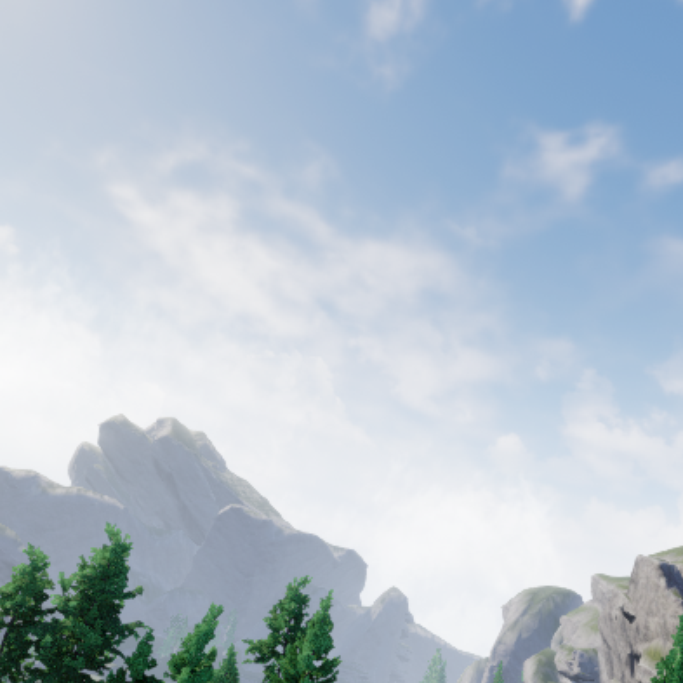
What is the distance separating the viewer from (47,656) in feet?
84.4

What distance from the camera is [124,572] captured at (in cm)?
2819

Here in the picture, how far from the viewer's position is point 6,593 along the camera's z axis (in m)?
28.3

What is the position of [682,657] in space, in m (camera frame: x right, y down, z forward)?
(13.78, 12.94, 20.20)

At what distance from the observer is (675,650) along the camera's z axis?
20362mm

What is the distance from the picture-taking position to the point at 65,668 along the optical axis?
2605 cm

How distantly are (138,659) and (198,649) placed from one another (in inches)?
107

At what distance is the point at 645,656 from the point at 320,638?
59653mm

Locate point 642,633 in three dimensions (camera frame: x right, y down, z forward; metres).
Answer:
(40.80, 40.14, 68.46)

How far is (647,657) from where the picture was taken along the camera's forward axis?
2529 inches

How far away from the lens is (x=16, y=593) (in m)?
28.6

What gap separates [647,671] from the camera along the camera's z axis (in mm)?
61706

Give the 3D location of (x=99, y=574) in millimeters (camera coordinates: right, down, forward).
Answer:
(-12252, 12244, 27952)

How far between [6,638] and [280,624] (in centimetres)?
1457

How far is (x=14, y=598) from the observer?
91.5 feet
